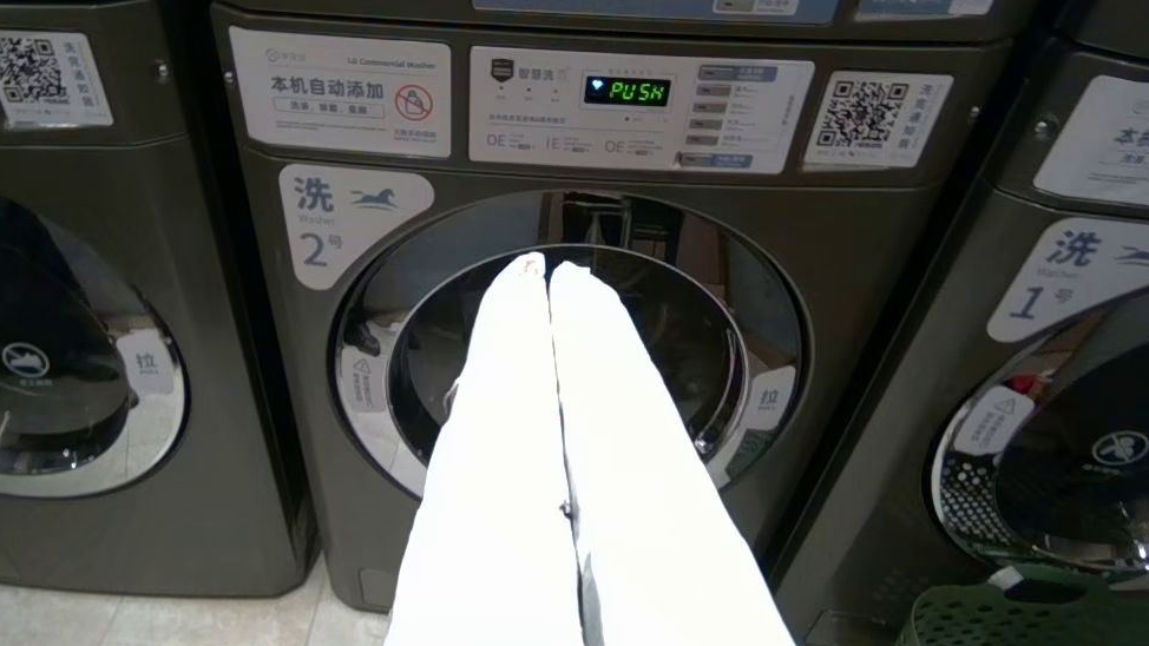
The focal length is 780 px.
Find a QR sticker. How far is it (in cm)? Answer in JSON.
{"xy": [881, 107], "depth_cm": 65.3}
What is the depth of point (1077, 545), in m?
0.96
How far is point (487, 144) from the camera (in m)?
0.69
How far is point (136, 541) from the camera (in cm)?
119.1
